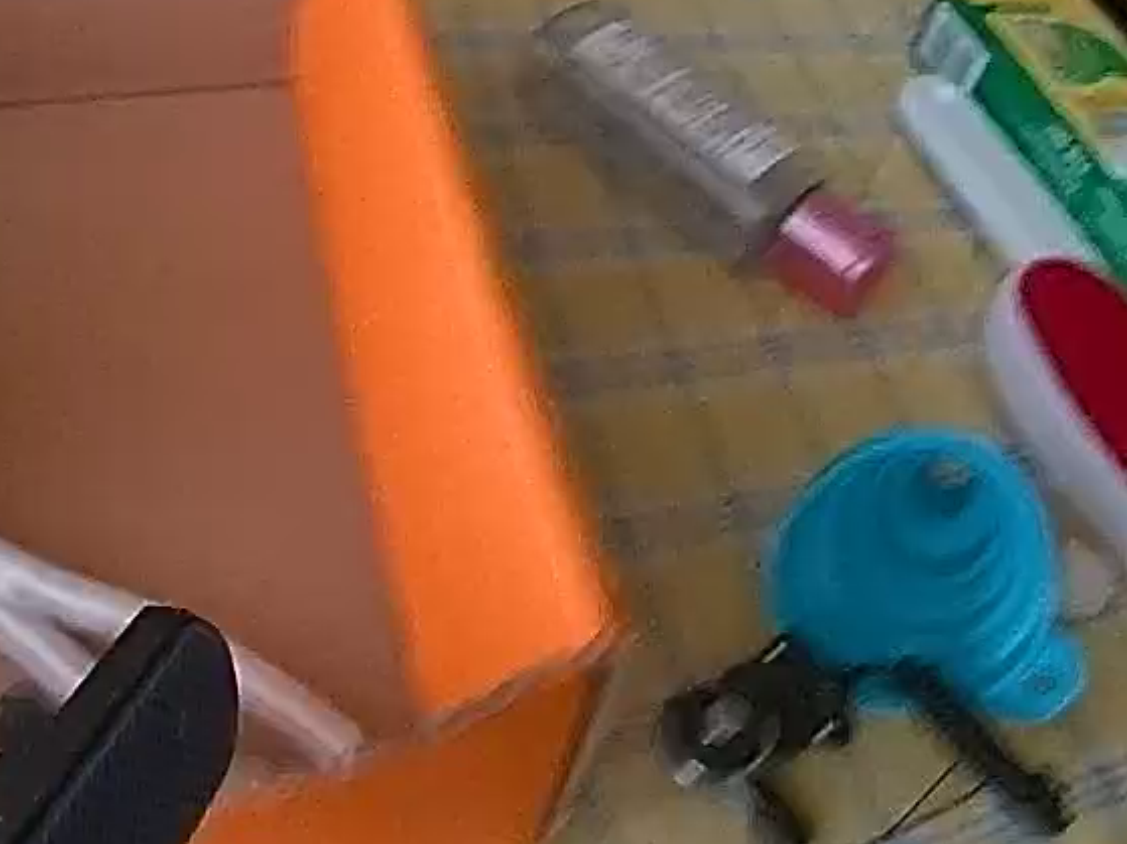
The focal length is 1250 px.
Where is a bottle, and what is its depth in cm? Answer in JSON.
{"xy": [732, 166], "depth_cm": 34.3}
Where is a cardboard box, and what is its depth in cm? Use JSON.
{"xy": [105, 65], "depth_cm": 31.8}
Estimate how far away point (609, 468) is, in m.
0.297
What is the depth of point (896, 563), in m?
0.266
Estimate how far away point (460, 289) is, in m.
0.202
